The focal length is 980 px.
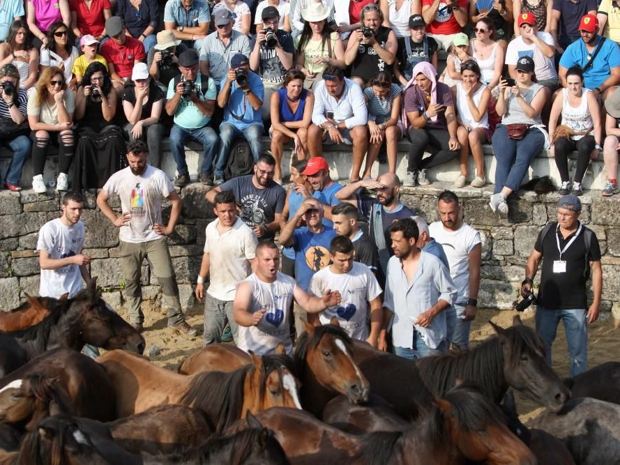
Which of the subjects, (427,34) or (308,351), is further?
(427,34)

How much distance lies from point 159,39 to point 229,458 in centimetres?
837

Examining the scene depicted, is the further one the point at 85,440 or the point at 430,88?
the point at 430,88

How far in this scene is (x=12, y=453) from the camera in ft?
18.7

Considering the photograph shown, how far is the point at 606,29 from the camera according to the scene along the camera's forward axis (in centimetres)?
1268

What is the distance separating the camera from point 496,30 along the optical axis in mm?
12876

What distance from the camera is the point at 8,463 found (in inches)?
217

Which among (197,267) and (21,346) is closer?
(21,346)

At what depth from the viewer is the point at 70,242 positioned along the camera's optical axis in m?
9.97

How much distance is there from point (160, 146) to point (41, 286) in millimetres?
2714

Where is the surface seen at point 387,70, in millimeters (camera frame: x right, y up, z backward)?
(966, 2019, -12197)

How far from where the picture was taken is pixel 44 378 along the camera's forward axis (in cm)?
635

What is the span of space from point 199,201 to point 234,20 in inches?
111

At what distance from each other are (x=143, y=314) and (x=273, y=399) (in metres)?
5.68

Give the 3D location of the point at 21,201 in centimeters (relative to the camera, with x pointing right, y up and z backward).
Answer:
(-350, 37, -1183)

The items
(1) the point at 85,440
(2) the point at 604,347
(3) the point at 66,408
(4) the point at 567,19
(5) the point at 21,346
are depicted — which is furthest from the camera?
(4) the point at 567,19

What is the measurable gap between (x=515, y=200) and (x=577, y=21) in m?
2.94

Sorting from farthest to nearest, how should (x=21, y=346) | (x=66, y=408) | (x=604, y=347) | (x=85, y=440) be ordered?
(x=604, y=347) > (x=21, y=346) > (x=66, y=408) > (x=85, y=440)

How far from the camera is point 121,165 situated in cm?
1182

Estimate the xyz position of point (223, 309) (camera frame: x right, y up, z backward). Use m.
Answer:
(-0.86, -0.77, -9.71)

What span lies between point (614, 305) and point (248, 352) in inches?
224

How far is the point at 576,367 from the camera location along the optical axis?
895cm

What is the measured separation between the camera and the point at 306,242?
9.31m
